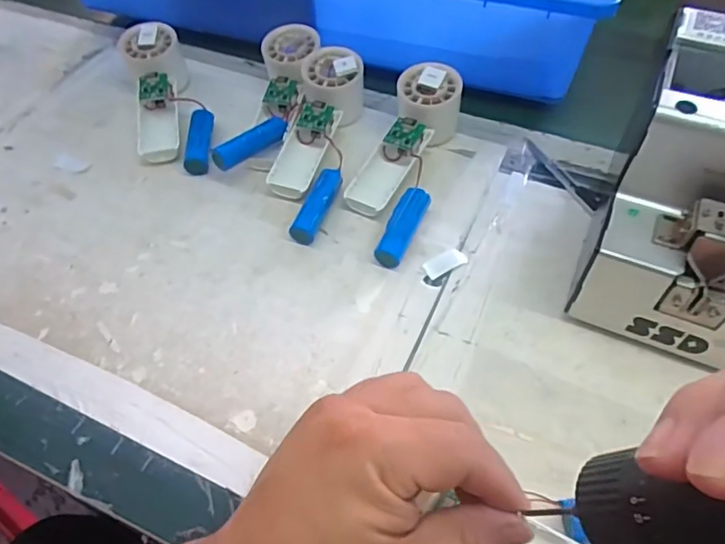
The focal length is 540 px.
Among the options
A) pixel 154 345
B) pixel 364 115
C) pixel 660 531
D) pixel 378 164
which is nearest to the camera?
pixel 660 531

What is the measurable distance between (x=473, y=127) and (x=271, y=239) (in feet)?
0.741

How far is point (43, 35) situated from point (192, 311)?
427mm

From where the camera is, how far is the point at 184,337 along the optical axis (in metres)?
0.396

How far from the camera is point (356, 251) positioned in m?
0.440

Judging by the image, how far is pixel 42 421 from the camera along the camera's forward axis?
0.360 metres

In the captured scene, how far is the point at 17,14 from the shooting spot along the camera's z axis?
0.608m

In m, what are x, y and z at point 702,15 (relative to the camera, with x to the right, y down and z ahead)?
(0.225, -0.170, 0.361)

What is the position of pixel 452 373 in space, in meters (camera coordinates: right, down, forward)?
(0.062, 0.070, 0.375)

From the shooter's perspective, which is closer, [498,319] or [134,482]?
[134,482]

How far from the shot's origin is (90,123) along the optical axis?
1.750 ft

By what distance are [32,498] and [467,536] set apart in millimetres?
1079

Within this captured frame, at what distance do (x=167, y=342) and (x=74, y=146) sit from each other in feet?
0.813

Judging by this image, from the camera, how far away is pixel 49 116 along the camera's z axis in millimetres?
554

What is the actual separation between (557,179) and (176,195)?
33.6 centimetres

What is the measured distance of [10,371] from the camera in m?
0.385

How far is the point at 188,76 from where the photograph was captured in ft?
1.848

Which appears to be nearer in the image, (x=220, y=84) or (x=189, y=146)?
(x=189, y=146)

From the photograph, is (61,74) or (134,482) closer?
(134,482)

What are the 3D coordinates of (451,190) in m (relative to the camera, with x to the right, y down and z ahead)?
(0.079, -0.072, 0.480)

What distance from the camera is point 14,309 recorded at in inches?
16.29

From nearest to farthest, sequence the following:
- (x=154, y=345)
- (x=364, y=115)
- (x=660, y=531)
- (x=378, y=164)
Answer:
(x=660, y=531)
(x=154, y=345)
(x=378, y=164)
(x=364, y=115)

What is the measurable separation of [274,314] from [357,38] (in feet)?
1.042
